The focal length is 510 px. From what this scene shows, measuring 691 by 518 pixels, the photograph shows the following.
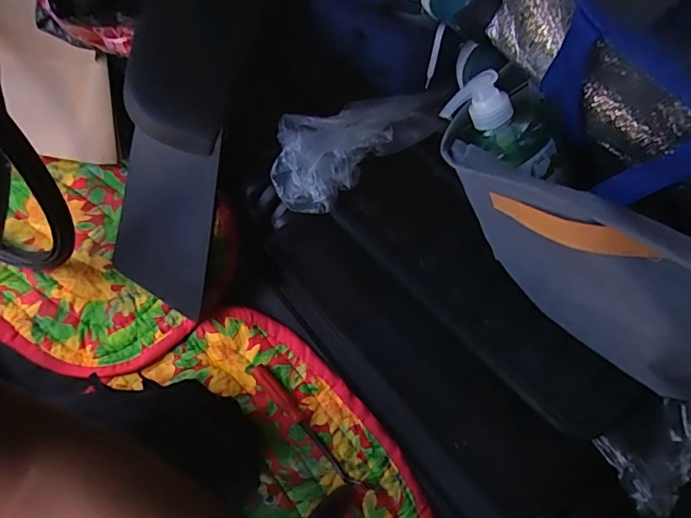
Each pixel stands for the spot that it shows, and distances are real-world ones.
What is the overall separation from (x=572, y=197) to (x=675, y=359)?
0.175m

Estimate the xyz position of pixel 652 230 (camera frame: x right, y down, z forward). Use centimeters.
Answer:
(23.7, -2.2, 39.0)

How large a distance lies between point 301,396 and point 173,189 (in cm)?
32.2

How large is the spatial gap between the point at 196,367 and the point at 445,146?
461mm

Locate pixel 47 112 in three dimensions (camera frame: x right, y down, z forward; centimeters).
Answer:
(-48.1, -23.7, 81.7)

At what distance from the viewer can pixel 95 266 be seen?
75.7 centimetres

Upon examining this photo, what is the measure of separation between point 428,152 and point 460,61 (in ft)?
0.462

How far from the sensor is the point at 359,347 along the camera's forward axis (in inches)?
25.72

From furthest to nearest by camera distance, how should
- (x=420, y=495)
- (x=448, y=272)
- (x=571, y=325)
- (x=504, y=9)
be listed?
(x=420, y=495) → (x=448, y=272) → (x=571, y=325) → (x=504, y=9)

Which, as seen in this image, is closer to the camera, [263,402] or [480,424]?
[480,424]

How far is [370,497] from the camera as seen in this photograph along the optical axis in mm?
639

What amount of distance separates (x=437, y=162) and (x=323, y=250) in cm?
16.6

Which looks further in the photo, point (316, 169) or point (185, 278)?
point (185, 278)

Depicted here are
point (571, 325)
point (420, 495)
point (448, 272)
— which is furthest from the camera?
point (420, 495)

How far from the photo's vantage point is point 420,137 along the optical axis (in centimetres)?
60.5

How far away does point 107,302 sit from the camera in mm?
740

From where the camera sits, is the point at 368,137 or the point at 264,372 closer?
the point at 368,137

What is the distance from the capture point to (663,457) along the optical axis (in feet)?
1.685

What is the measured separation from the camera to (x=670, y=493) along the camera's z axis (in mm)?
511

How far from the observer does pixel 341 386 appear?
2.263 ft

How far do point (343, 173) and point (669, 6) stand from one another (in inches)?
14.25

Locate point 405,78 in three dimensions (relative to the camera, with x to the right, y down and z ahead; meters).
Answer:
(0.075, -0.225, 0.630)

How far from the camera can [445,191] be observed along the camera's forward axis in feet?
1.826
